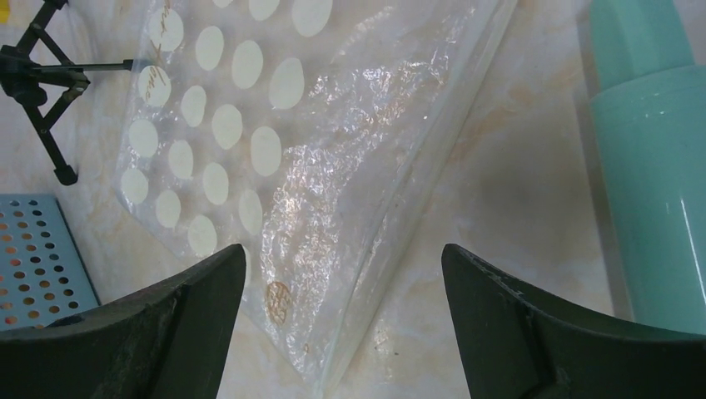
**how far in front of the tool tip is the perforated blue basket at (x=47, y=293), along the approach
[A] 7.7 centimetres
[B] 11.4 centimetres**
[A] 7.7 centimetres

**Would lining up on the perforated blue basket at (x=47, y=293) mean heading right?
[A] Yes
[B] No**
[B] No

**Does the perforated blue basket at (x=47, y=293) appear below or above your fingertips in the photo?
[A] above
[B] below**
[B] below

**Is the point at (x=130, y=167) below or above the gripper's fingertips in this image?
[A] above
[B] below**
[A] above

